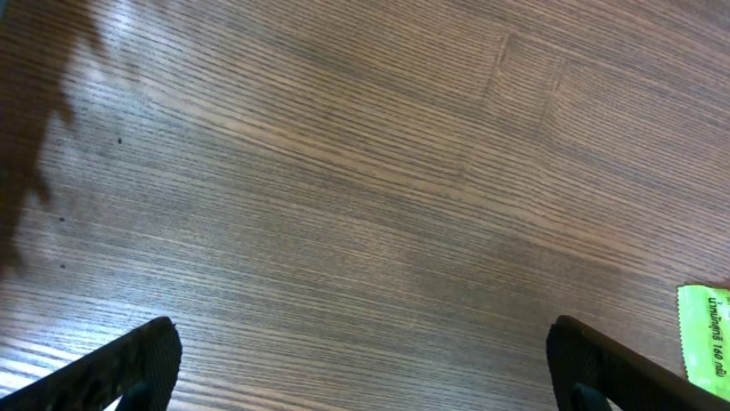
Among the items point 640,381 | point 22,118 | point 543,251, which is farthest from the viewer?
point 543,251

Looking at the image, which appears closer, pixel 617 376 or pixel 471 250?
pixel 617 376

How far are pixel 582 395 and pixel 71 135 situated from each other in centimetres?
21.7

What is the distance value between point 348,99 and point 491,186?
3.55 inches

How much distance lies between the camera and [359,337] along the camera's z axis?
199mm

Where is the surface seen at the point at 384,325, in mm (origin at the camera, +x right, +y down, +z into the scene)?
(10, 65, 201)

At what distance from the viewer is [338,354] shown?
0.20 metres

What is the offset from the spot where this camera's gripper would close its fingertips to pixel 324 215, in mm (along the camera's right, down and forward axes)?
(-20, -29, 95)

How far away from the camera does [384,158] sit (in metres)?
0.19

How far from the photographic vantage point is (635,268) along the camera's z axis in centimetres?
22.3

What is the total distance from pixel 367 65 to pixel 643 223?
0.19 m

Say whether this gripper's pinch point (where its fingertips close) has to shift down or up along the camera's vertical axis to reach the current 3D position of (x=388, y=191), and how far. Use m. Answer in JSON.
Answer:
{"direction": "up", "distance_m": 0.042}

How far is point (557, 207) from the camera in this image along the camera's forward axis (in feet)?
0.69

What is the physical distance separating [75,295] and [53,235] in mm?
30

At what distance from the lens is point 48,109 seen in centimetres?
16.6

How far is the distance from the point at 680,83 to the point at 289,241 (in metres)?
0.24

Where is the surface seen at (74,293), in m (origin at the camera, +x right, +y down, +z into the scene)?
(-0.139, 0.042, 0.175)

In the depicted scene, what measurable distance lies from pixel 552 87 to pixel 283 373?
0.21m

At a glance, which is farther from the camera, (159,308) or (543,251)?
(543,251)

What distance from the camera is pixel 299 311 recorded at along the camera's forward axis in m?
0.19

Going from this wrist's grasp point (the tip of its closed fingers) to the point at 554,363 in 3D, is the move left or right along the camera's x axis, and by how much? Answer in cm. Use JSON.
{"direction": "right", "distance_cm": 4.9}

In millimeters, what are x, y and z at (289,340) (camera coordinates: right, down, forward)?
(-40, 70, 193)

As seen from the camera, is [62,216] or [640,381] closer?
[640,381]

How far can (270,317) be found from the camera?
0.627 ft

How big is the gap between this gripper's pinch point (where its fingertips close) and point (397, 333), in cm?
11.5

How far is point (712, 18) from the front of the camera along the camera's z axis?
0.709 feet

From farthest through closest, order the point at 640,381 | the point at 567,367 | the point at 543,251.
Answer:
the point at 543,251 > the point at 567,367 > the point at 640,381
